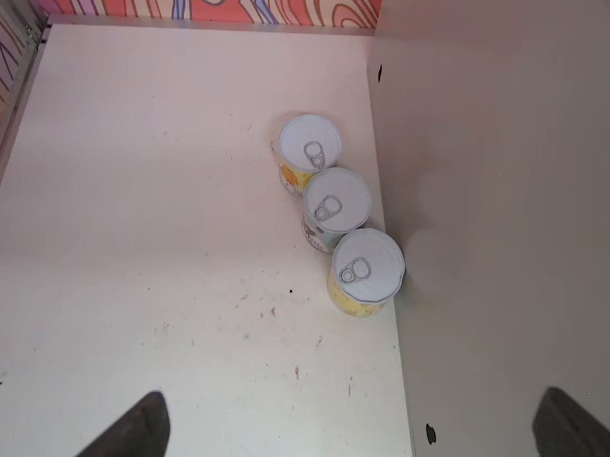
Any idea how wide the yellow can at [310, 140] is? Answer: 83 millimeters
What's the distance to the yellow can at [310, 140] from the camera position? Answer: 433 millimeters
